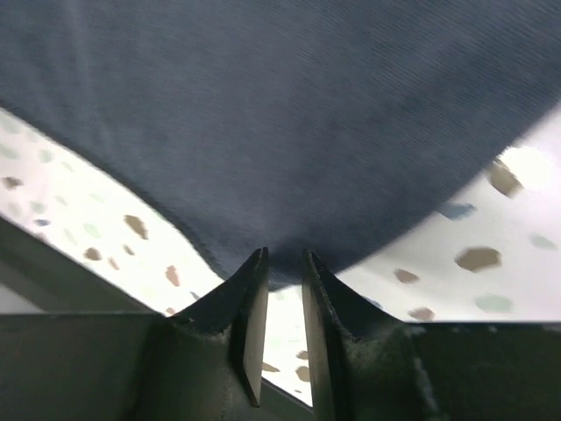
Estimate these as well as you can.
Comparing the surface at column 208, row 128 and the surface at column 296, row 378, the more distant object is the surface at column 296, row 378.
The distance between the lens and the surface at column 429, row 158 is 0.120 meters.
Relative to the camera, the surface at column 533, row 140 sits at a depth of 0.108 meters.
Of the surface at column 431, row 224 and the surface at column 389, row 32, the one in front from the camera's view is the surface at column 389, row 32.
The distance between the lens and the surface at column 426, row 104 is 0.112 meters.
A string stretched from the surface at column 429, row 158 to the surface at column 533, row 140 would measure 0.031 meters.
